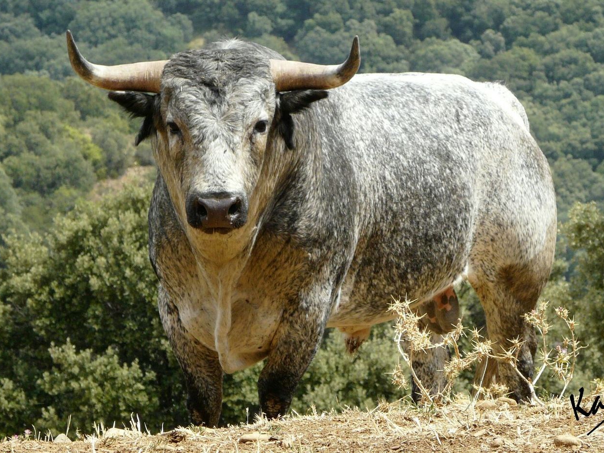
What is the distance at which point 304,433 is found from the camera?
10891 mm

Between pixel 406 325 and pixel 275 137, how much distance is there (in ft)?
7.69

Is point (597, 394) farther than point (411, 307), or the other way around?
point (411, 307)

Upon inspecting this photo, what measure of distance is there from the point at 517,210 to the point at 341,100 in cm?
324

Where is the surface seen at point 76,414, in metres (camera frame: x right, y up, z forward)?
(-5.82, -4.85, 51.89)

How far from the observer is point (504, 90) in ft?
67.5

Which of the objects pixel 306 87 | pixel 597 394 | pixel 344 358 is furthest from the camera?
pixel 344 358

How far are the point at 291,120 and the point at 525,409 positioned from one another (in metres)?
2.69

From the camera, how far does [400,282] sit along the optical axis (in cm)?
1585

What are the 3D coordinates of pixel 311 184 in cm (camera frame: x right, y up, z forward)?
(7, 29, 1366)

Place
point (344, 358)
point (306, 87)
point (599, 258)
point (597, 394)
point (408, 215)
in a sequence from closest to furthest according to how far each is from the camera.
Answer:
point (597, 394), point (306, 87), point (408, 215), point (599, 258), point (344, 358)

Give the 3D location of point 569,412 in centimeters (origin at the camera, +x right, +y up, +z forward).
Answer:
(147, -103, 1110)

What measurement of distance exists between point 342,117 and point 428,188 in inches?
51.4

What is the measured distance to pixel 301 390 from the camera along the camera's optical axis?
5372 cm

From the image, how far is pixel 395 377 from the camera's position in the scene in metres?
11.5

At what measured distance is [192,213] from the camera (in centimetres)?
1124

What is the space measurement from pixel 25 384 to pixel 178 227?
44.4 metres

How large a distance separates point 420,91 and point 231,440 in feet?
24.0

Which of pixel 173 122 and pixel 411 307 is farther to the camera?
pixel 411 307

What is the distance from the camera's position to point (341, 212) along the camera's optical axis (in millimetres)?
14147

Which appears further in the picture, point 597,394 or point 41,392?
point 41,392

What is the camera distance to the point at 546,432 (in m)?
9.93

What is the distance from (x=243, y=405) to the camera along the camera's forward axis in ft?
165
